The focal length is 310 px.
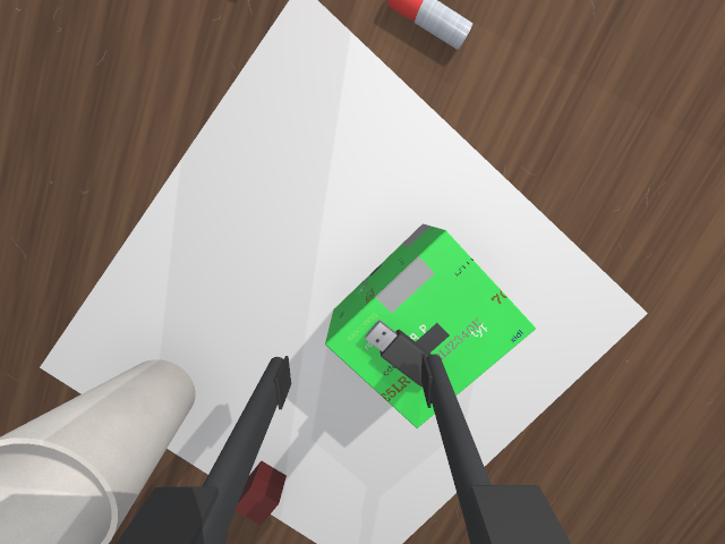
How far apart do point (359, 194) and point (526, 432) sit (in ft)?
0.760

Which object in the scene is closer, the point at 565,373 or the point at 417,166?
the point at 417,166

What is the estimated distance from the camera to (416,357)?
6.38 inches

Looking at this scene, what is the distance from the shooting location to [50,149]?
8.04 inches

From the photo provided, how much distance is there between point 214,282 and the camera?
224mm

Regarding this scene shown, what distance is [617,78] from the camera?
0.653 feet

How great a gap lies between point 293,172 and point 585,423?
0.298 meters

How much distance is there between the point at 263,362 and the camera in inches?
9.33

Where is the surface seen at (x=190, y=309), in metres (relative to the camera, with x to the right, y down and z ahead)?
(-0.126, 0.028, 0.228)

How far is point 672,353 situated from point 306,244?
0.956 feet

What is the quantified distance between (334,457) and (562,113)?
303 millimetres

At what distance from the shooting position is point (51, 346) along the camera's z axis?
0.233 m

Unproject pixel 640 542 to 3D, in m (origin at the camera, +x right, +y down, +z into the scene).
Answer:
(0.249, 0.242, 0.278)

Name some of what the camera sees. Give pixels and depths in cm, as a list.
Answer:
- battery (435, 19): 18.0 cm
- plug (398, 350): 16.1 cm
- block (261, 493): 23.2 cm
- box (429, 314): 16.7 cm
- cup (101, 440): 15.5 cm

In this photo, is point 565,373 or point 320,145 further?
point 565,373

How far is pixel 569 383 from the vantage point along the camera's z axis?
24.4 centimetres

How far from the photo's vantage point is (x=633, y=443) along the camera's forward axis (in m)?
0.256

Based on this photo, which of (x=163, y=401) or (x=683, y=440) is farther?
(x=683, y=440)
